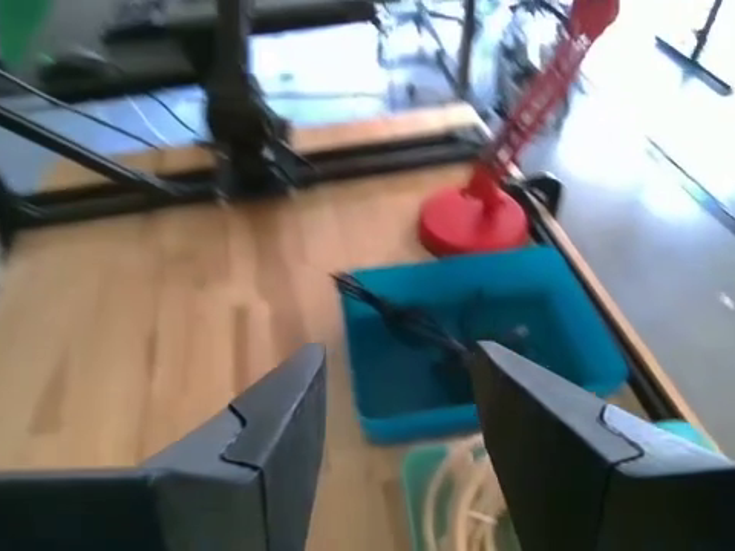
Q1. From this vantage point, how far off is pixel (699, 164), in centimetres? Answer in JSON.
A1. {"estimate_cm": 226.5}

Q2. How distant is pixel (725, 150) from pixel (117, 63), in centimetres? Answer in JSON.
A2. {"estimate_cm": 257.1}

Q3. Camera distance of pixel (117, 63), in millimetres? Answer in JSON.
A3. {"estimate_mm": 974}

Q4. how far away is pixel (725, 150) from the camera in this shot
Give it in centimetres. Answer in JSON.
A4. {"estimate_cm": 233.2}

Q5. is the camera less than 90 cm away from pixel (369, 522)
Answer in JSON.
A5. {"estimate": true}

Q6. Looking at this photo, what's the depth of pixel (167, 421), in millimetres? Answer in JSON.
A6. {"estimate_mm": 514}

